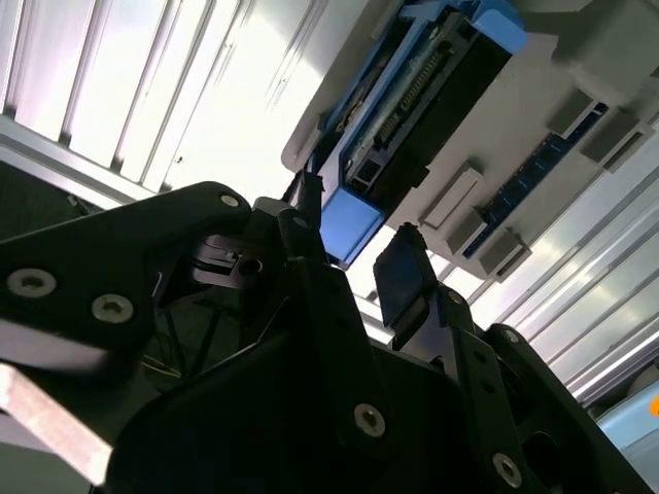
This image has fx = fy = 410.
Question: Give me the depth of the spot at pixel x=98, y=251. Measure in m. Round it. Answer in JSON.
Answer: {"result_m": 0.07}

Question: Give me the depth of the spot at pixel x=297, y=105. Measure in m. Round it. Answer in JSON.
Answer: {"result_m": 0.29}

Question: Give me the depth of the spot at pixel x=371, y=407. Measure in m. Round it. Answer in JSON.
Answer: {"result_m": 0.07}

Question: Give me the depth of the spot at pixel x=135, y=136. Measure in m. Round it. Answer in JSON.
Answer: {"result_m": 0.30}

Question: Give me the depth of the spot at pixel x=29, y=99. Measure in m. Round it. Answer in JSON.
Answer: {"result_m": 0.29}

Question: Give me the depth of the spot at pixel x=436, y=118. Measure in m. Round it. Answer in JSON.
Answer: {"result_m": 0.14}

